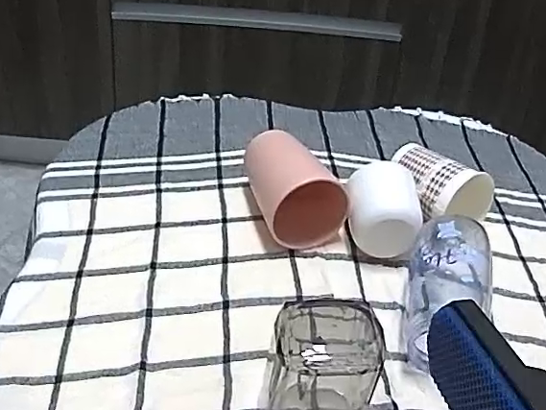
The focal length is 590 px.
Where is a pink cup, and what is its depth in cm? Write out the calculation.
Location: (300, 199)
Endpoints: (270, 130), (322, 243)
Apparent size = √((322 - 270)² + (243 - 130)²) = 124 px
True size ≈ 12.0 cm
Distance from the camera = focal length · true size / apparent size = 590 · 12.0 / 124 = 57.1 cm
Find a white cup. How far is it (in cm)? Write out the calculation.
Location: (381, 190)
Endpoints: (382, 161), (388, 258)
Apparent size = √((388 - 382)² + (258 - 161)²) = 97 px
True size ≈ 8.7 cm
Distance from the camera = focal length · true size / apparent size = 590 · 8.7 / 97 = 52.9 cm
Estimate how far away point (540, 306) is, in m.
0.44
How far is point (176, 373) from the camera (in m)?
0.40
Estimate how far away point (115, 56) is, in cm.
125.2
